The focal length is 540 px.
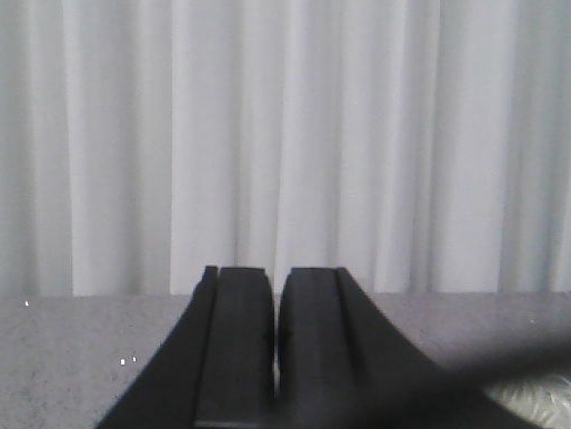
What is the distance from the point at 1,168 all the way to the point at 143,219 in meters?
0.200

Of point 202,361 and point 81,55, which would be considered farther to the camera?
point 81,55

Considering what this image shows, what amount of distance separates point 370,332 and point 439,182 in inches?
29.39

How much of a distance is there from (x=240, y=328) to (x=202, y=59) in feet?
2.178

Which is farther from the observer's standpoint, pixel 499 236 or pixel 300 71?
pixel 499 236

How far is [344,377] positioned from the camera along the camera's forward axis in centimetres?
8.2

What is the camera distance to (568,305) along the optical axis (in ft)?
2.476

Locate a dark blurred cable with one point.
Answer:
(500, 376)

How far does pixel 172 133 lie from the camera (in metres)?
0.742

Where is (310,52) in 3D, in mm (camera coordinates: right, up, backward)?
(34, 218, -722)

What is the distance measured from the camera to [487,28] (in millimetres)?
725

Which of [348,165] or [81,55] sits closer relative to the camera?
[81,55]

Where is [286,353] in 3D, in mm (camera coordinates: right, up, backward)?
(0, -23, -91)

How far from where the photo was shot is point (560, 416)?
1.302 ft

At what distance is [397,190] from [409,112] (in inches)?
4.25

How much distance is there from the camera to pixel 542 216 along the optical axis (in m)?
0.813

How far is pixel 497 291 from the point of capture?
803 millimetres

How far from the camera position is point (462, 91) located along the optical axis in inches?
29.77
